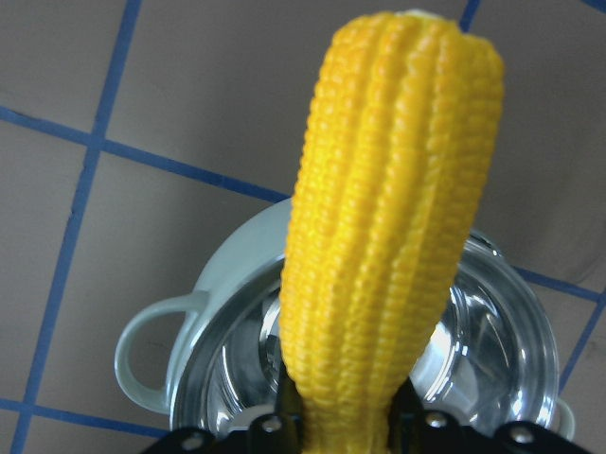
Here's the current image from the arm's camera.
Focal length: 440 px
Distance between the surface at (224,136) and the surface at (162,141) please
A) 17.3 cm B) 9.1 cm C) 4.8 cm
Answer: C) 4.8 cm
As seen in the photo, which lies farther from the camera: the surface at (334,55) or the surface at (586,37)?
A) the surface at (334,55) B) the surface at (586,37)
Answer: B) the surface at (586,37)
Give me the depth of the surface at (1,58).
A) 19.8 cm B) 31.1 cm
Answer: B) 31.1 cm
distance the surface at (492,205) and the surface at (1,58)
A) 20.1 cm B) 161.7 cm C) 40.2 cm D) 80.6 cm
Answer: C) 40.2 cm
